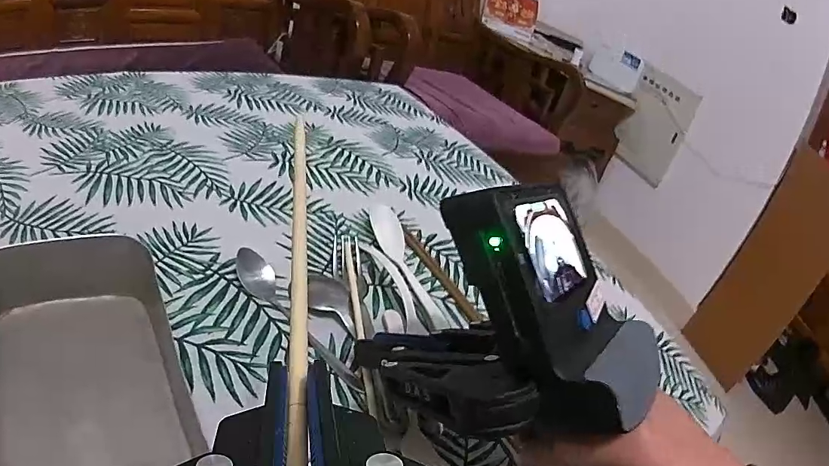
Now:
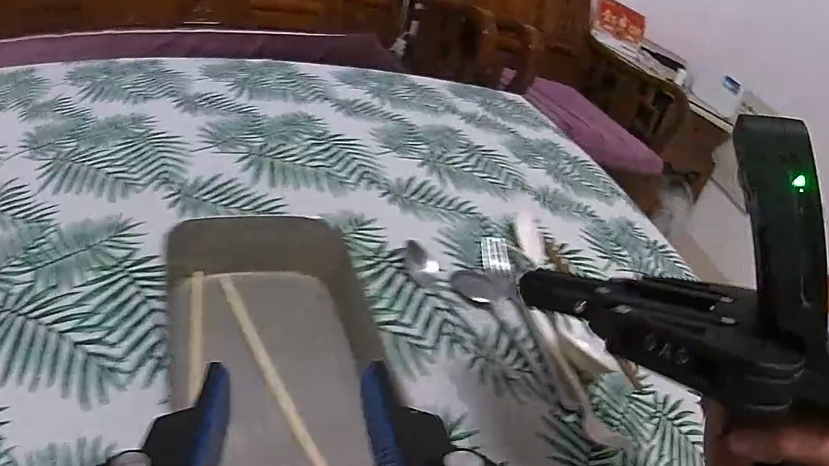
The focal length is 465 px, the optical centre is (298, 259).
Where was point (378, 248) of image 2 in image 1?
[210, 260]
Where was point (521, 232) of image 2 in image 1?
[379, 227]
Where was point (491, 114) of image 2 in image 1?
[360, 107]
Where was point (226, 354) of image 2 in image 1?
[34, 390]
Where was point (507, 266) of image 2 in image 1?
[358, 266]
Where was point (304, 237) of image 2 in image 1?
[109, 259]
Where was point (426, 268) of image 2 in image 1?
[261, 277]
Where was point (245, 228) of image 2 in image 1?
[47, 255]
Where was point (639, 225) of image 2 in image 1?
hidden
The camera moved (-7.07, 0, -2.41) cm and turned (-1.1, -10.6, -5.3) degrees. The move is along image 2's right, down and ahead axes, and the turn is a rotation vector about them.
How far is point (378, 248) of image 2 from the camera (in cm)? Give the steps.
Same point in image 1: (210, 260)
Lens distortion: small
With the camera's turn undone = (210, 260) rotated by (1.1, 10.6, 5.3) degrees = (298, 247)
Shift in x = 298 - 378 = -80 px
Pixels from centre = 298 - 298 = 0 px
Depth = (focal length * move right - pixels from centre * move ahead) / shift = (465 * (-7.07) - 0 * (-2.41)) / (-80) = (-3287.55 - 0) / (-80) = -3287.55 / (-80) = 41.1 cm
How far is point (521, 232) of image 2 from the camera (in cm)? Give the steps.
Same point in image 1: (379, 227)
Lens distortion: too large to triangulate
Depth ~ 43.4 cm
